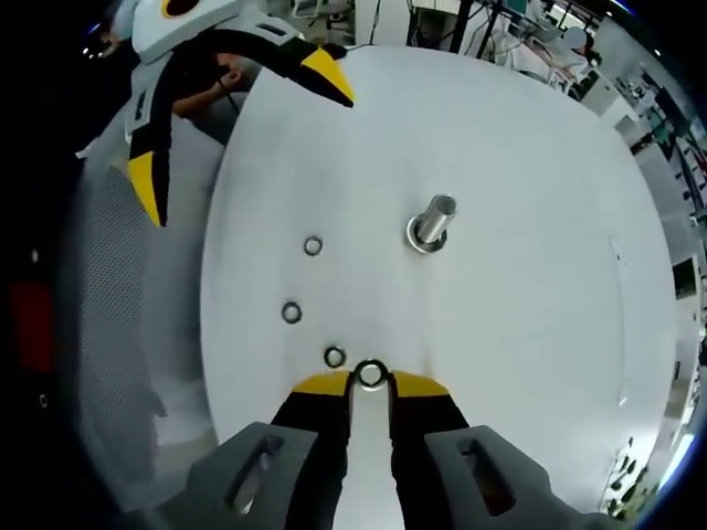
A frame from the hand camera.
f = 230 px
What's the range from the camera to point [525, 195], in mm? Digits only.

223

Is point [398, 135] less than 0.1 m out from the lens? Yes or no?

No

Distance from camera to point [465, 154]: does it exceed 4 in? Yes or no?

Yes

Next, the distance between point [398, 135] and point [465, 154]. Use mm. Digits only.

83

